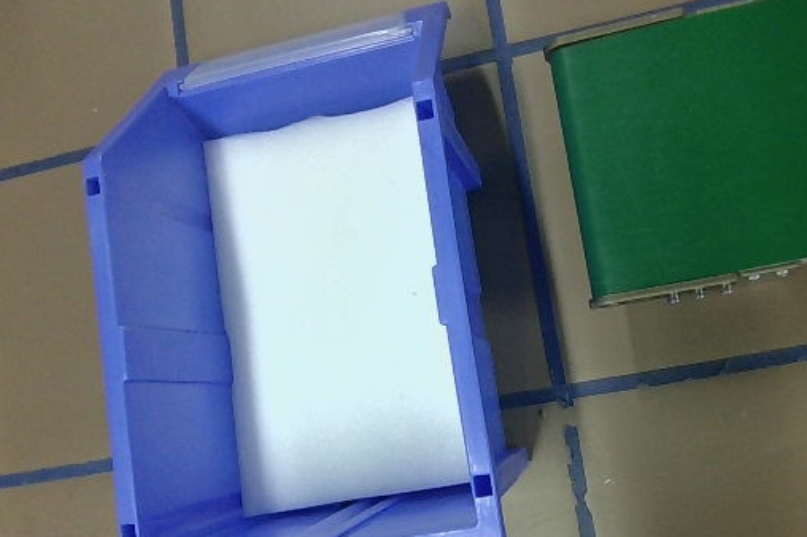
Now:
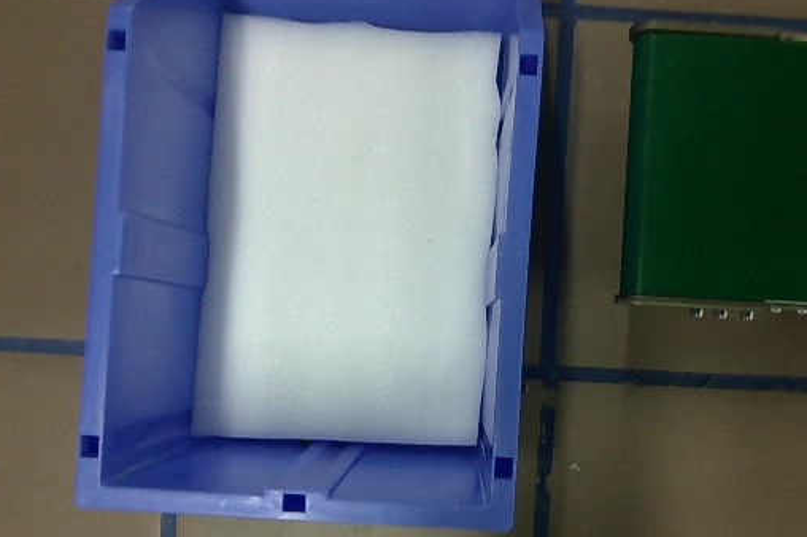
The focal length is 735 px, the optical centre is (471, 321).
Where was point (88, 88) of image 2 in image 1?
hidden
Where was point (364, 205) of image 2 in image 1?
[352, 275]
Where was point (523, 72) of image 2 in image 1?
[421, 117]
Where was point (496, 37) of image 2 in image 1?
hidden
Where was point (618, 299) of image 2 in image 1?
[592, 304]
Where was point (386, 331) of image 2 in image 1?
[393, 384]
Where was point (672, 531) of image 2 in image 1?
[726, 527]
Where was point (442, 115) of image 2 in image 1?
[402, 177]
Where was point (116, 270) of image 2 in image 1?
[125, 377]
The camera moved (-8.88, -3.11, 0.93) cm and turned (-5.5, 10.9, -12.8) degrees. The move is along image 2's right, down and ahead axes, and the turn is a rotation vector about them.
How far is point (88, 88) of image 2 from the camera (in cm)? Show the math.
In image 1: hidden, so can't triangulate
Estimated depth ≈ 47.6 cm
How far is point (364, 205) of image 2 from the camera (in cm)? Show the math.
In image 1: (352, 275)
Lens distortion: small
With the camera's turn undone = (352, 275) rotated by (5.5, -10.9, 12.8) degrees = (223, 157)
Parallax in x = 223 - 364 = -141 px
Pixels from centre = 223 - 471 = -248 px
Depth = (focal length × move right - pixels from centre × move ahead) / parallax = (735 × (-8.88) - (-248) × 0.93) / (-141) = (-6526.8 - (-230.64)) / (-141) = -6296.16 / (-141) = 44.7 cm
